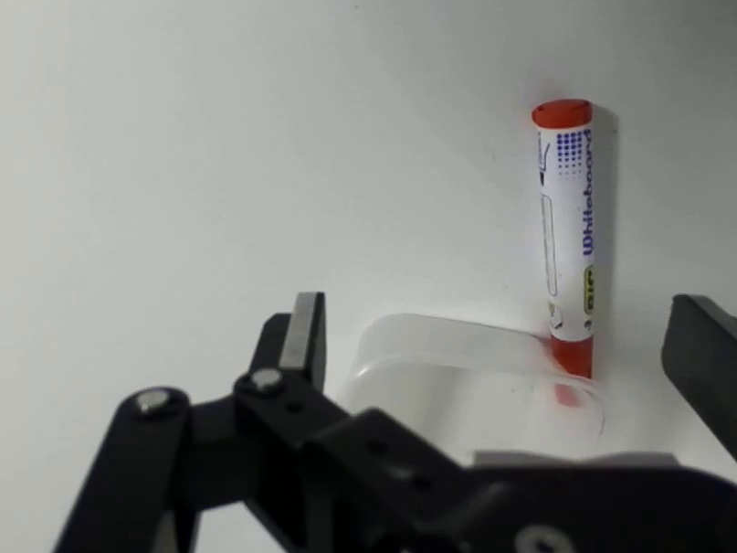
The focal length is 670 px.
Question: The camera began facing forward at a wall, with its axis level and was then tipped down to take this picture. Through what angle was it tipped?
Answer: around 63°

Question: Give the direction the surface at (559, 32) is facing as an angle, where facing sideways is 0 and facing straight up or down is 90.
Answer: around 90°

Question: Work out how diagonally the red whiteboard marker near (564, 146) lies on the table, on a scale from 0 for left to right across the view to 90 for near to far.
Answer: around 80°

